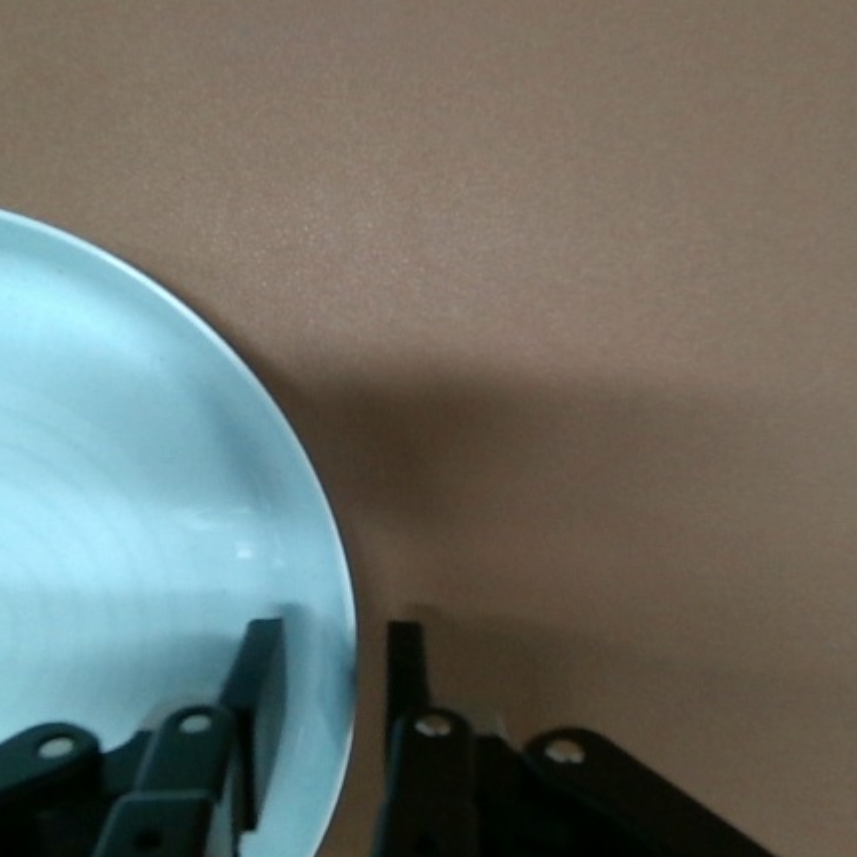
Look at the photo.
Q1. In the wrist camera image, what side-to-side and up-down translation aligns the tool tip with the plate near (32, 498)?
A: 6.7 cm to the left, then 3.6 cm up
B: 6.7 cm to the left, then 3.6 cm down
C: 6.7 cm to the right, then 3.6 cm down
D: 6.7 cm to the right, then 3.6 cm up
A1. A

Q2. How far must I push the gripper forward so the fingertips line up with the plate near (32, 498)?
A2. 0.8 cm

